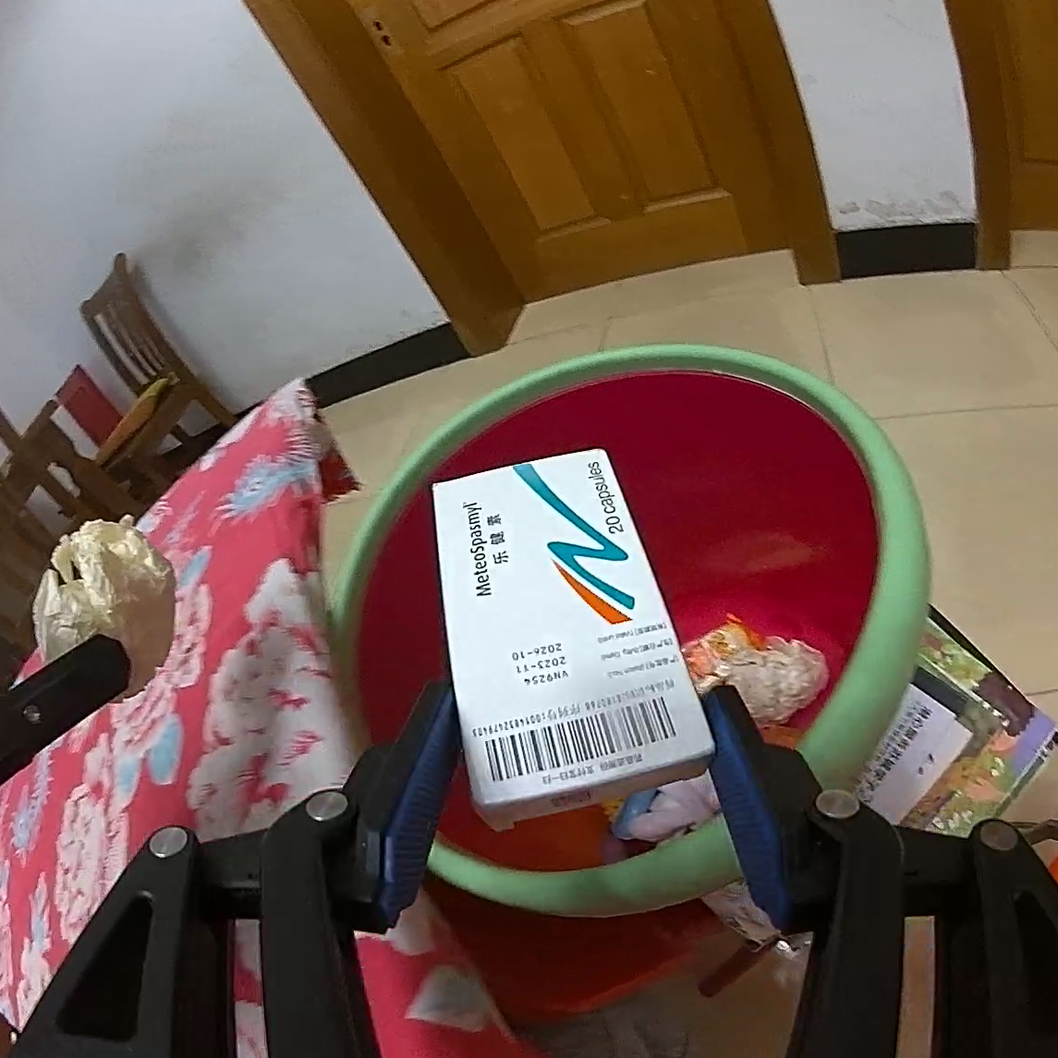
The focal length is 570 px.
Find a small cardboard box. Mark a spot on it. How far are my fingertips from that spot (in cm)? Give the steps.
Where the fingertips would meet: pixel (586, 708), depth ≈ 12.9 cm
Small cardboard box: pixel (578, 704), depth ≈ 11.1 cm
Forward = object depth − fingertip depth = 11.1 − 12.9 = -1.8 cm
Right of the fingertips ≈ -0.2 cm
Down from the fingertips ≈ -0.6 cm
Total distance = √(forward² + right² + down²) = √((-1.8)² + (-0.2)² + (-0.6)²) = 1.9 cm
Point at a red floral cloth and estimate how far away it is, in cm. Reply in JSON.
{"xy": [235, 733], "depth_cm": 19.2}
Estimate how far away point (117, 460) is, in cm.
129.5
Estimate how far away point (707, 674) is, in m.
0.397
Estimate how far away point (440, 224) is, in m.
1.221
